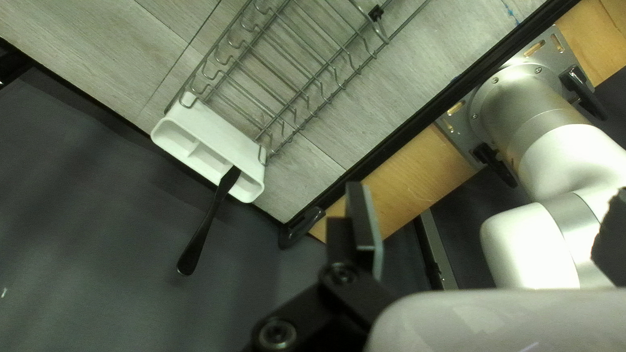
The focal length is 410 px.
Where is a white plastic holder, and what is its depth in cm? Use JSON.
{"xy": [225, 142], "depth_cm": 54.9}
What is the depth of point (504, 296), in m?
0.081
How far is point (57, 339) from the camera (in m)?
0.413
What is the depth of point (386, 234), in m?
0.750
